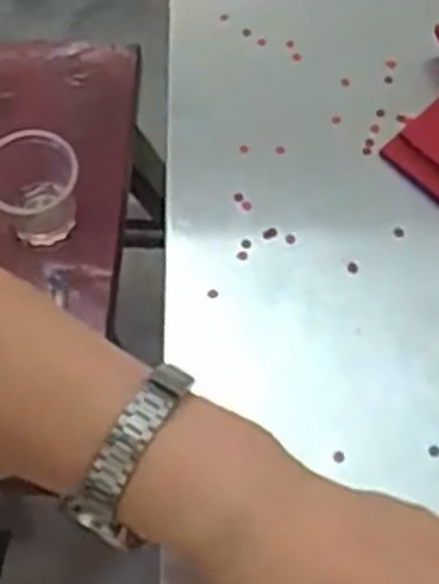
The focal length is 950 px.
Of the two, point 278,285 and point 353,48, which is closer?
point 278,285

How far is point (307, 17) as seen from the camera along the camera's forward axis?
0.529 m

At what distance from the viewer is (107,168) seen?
2.626ft

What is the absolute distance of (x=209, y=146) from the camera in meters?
0.497

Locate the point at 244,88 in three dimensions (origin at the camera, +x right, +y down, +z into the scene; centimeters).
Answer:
(1.4, -11.1, 51.2)

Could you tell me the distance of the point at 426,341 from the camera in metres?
0.455

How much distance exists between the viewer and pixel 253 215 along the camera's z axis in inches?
19.07

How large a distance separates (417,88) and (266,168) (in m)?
0.096

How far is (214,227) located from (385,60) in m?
0.140

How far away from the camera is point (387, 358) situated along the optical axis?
0.452 m

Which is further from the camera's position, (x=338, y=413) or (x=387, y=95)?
(x=387, y=95)

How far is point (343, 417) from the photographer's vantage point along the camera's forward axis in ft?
1.451

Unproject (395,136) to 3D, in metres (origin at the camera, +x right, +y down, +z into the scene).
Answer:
(0.093, -0.083, 0.497)

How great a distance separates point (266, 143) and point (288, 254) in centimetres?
6.5

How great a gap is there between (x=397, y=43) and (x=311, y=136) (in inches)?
3.12

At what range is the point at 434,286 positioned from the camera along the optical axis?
1.533 feet

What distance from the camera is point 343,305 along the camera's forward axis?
465 millimetres

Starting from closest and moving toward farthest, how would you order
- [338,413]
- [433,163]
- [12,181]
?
[338,413]
[433,163]
[12,181]

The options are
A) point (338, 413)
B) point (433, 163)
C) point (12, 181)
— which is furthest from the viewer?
point (12, 181)

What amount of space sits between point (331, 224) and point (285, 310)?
0.052 metres

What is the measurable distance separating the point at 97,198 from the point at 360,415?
0.408 metres

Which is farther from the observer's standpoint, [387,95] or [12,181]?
[12,181]

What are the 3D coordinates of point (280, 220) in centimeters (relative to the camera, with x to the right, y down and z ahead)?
(3.1, -3.6, 48.3)
